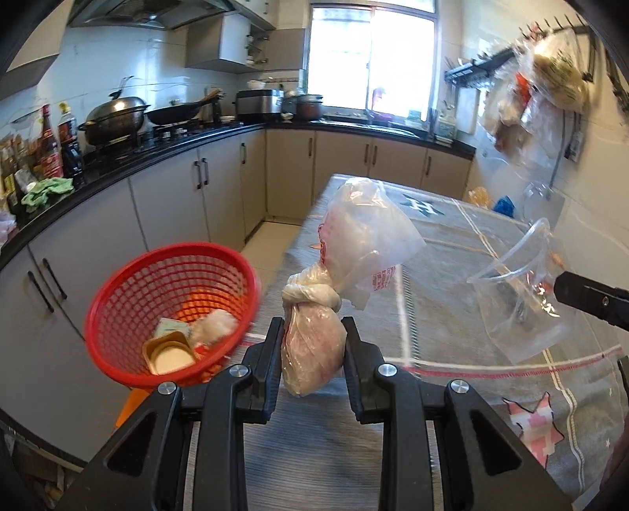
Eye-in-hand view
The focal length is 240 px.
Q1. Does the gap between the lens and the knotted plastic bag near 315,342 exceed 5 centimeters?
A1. yes

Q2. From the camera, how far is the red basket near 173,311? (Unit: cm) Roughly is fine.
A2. 32 centimeters

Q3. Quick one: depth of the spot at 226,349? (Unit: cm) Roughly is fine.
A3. 17 centimeters

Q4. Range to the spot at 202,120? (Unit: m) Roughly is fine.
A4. 1.45 meters

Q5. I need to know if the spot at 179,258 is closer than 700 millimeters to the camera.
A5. yes

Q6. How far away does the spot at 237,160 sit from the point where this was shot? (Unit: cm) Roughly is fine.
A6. 123 centimeters

